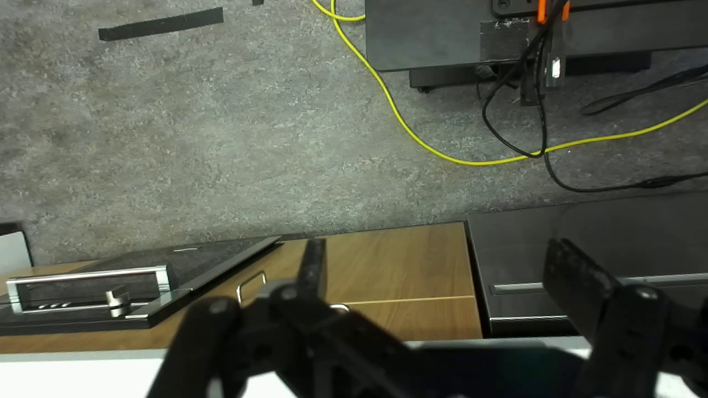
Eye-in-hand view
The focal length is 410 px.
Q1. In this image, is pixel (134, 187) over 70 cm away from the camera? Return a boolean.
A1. true

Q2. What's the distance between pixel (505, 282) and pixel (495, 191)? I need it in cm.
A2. 69.2 cm

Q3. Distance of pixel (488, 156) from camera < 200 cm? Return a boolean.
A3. true

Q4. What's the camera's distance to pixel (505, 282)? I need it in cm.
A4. 58.8 cm

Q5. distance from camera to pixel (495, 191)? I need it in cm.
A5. 123.2 cm

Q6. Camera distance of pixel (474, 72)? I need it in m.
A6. 1.194 m

